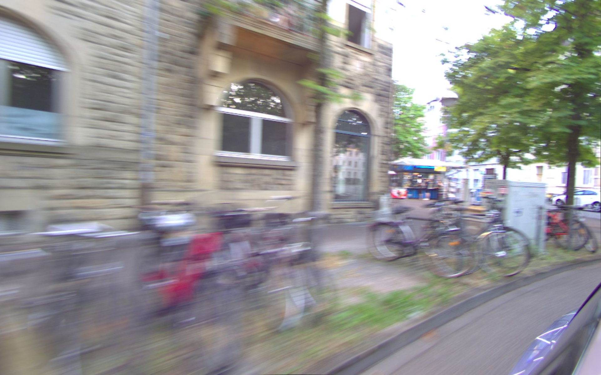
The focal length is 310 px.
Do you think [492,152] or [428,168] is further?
[428,168]

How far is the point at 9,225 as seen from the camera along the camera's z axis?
17.0 feet

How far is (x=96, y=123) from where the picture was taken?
5.81 meters

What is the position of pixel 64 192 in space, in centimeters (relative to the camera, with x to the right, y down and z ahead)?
(-409, 14, 548)

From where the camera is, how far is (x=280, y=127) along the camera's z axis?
34.5 ft

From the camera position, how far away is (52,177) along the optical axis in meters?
5.37

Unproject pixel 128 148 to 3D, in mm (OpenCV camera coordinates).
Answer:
(-3382, -690, 6239)

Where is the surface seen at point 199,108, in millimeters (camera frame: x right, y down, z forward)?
(-2206, -1656, 7090)

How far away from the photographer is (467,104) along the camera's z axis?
10.9 metres

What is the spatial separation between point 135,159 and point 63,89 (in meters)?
1.66

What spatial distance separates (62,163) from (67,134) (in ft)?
1.66

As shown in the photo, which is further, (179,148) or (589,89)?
(589,89)

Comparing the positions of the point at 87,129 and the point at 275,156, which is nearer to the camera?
the point at 87,129

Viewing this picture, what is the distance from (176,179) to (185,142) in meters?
0.82

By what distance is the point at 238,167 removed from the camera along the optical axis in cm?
767

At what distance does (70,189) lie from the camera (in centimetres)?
555

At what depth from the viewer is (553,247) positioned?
7096 mm

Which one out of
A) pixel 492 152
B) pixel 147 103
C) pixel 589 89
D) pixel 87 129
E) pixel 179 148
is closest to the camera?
pixel 87 129

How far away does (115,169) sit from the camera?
605 cm

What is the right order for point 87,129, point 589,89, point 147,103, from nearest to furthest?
point 87,129 → point 147,103 → point 589,89

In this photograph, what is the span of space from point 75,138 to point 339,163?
12.2 m

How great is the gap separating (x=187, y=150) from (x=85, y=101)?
80.3 inches

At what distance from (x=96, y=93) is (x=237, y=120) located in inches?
210
